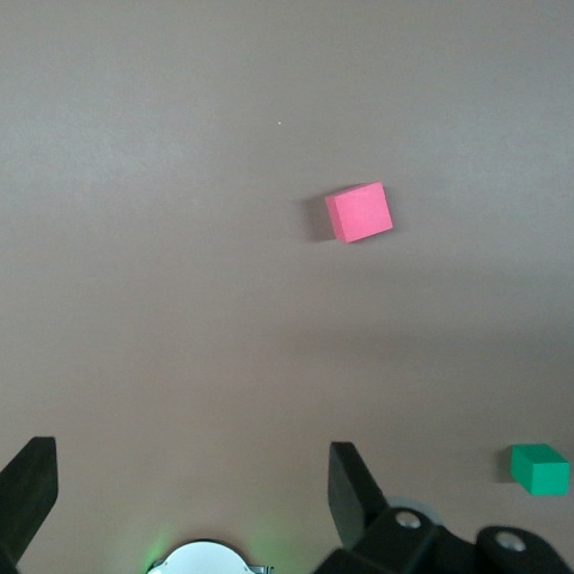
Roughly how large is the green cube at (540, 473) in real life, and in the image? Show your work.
Actual size ≈ 7.1 cm
Endpoints: (540, 444), (540, 494)
Apparent size = 494 - 444 = 50 px
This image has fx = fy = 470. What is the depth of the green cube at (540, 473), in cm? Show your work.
Distance = focal length * actual size / apparent size = 470 * 7.1 / 50 = 66.7 cm
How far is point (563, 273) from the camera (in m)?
0.627
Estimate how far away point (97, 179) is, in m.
0.629
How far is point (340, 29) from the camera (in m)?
0.579
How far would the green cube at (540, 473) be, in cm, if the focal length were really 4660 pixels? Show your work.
Distance = focal length * actual size / apparent size = 4660 * 7.1 / 50 = 661.7 cm
